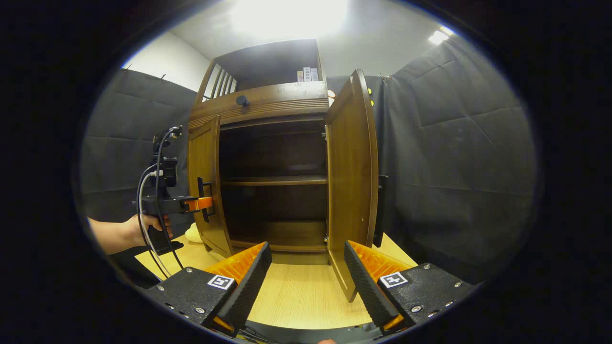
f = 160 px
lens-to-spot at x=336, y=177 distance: 14.7 inches.
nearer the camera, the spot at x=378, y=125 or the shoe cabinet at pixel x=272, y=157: The shoe cabinet at pixel x=272, y=157.
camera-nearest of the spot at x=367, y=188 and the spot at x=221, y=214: The spot at x=367, y=188.
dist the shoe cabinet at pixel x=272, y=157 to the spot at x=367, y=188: 27.7 inches.
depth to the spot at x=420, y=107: 25.2 inches.
